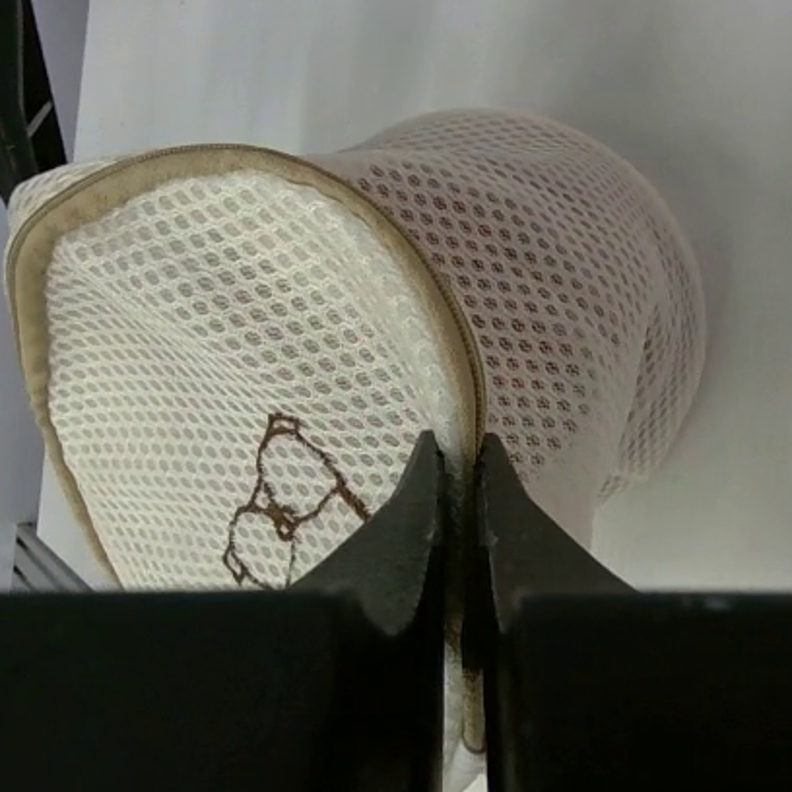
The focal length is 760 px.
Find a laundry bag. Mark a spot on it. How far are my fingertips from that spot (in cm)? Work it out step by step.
Where the fingertips would meet: pixel (464, 449), depth ≈ 14.9 cm
Laundry bag: pixel (251, 323), depth ≈ 15.6 cm
Ahead = object depth − fingertip depth = 15.6 − 14.9 = 0.7 cm
Right of the fingertips ≈ -4.4 cm
Down from the fingertips ≈ -2.5 cm
Distance = √(ahead² + right² + down²) = √(0.7² + (-4.4)² + (-2.5)²) = 5.1 cm
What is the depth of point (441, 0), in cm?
36.6
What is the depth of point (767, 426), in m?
0.249
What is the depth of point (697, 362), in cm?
26.0
